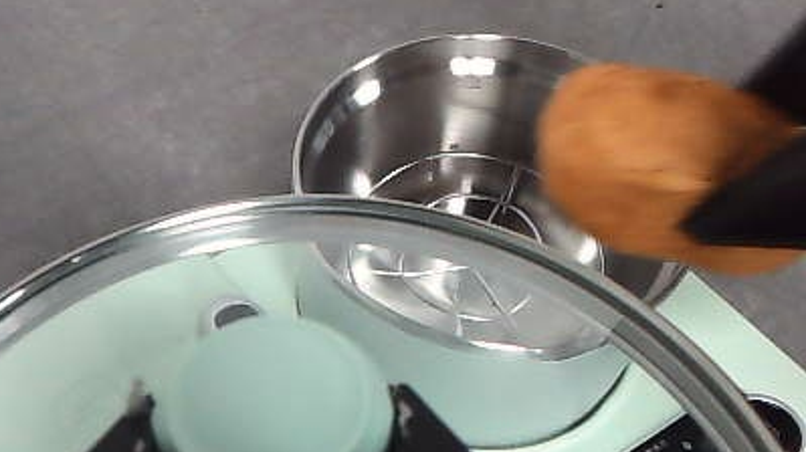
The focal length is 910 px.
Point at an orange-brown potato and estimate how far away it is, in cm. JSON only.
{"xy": [637, 142], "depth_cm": 23.1}
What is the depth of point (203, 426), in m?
0.104
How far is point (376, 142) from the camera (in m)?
0.402
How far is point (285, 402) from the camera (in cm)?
10.6
